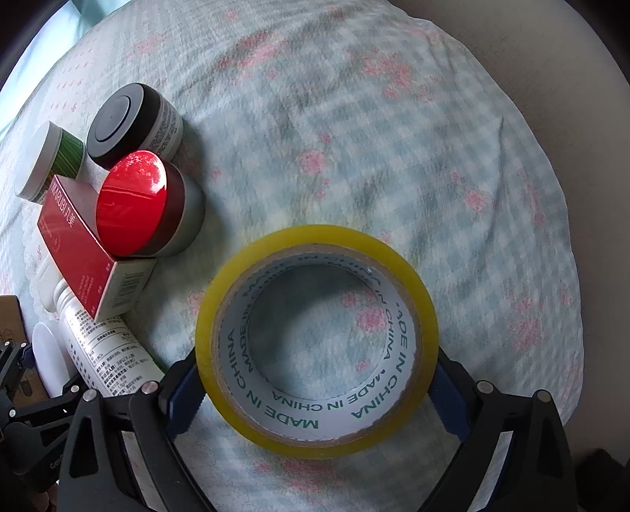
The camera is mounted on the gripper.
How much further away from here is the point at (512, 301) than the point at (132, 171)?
4.1 cm
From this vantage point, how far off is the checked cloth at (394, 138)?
12.4 cm
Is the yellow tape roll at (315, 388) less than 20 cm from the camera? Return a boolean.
True
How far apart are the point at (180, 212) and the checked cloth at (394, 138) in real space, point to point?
12.4 cm
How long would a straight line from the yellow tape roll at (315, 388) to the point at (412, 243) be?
9.4 cm
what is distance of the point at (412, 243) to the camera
12.3 cm
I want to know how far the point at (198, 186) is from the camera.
11.5 cm
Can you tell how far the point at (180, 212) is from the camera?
9.6 cm
